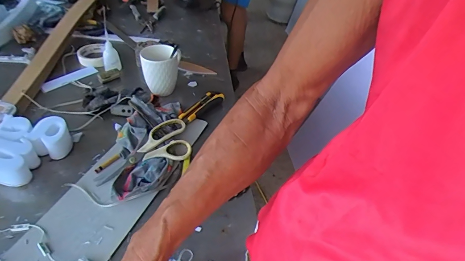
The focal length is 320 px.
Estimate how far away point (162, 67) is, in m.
0.720
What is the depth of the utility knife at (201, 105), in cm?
73.2
